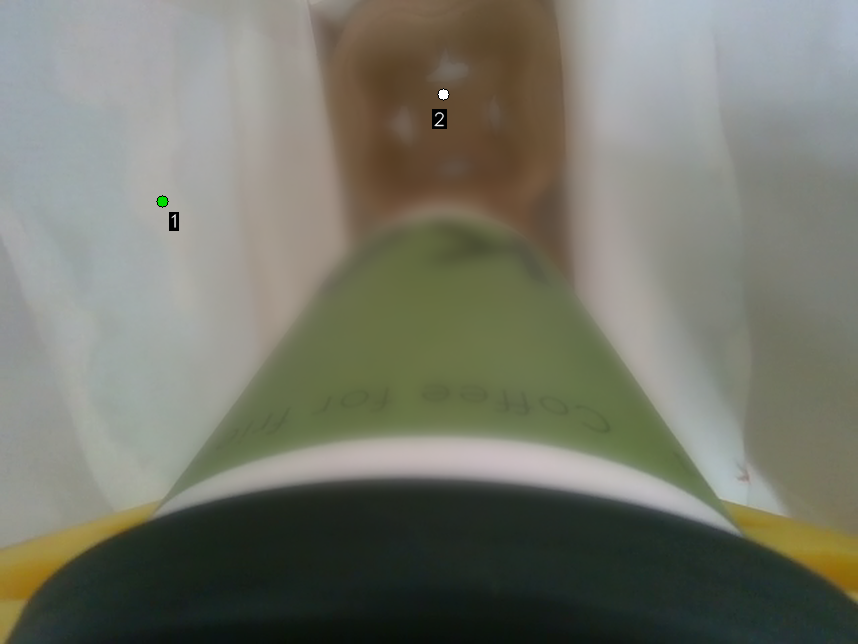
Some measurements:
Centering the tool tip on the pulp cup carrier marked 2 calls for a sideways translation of 0.8 centimeters right.
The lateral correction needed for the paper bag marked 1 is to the left.
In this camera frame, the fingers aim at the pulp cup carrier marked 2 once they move up.
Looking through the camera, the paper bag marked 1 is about 31.7 centimeters away.
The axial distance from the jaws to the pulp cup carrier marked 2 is 22.7 centimeters.
